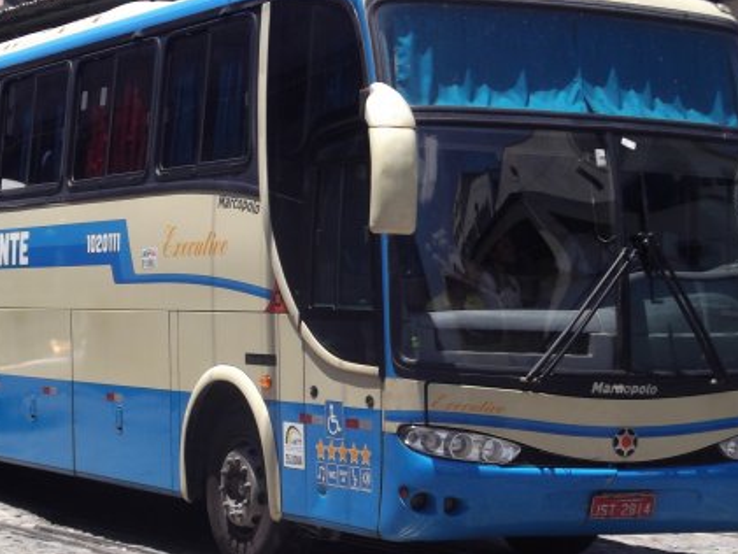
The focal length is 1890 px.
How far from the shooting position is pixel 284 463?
10.5 metres

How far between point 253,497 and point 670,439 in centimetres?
250

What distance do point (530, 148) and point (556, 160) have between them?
0.55ft

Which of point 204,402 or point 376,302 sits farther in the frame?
point 204,402

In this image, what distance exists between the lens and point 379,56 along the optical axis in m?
9.71

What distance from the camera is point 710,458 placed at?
32.8 feet

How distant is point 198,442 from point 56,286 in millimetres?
2407

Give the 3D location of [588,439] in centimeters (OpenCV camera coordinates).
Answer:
(111, 83, 962)

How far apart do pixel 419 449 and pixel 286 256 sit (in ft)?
5.36

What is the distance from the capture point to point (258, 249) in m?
10.8

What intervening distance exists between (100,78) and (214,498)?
10.8 feet

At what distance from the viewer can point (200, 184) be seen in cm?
1143

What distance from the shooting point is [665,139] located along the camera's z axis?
1011 centimetres

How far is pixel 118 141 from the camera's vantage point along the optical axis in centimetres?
1263

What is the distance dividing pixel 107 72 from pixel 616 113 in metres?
4.22

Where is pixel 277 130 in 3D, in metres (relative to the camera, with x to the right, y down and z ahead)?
(-0.52, -0.83, 10.67)

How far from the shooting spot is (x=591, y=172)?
388 inches

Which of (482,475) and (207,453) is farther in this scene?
(207,453)

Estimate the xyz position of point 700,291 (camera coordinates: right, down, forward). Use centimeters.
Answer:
(175, 8, 1000)

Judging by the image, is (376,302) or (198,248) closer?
(376,302)

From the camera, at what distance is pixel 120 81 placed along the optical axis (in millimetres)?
12686
